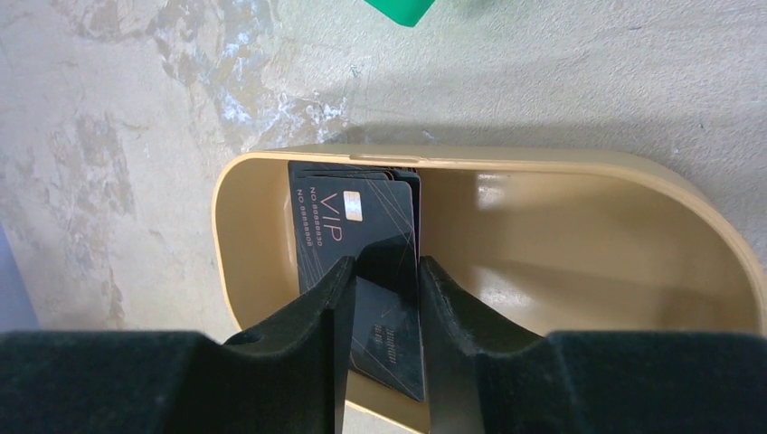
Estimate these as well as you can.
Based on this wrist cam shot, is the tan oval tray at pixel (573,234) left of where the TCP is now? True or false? false
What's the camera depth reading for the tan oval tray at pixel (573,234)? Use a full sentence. The distance from the camera to the tan oval tray at pixel (573,234) comes out to 133 mm.
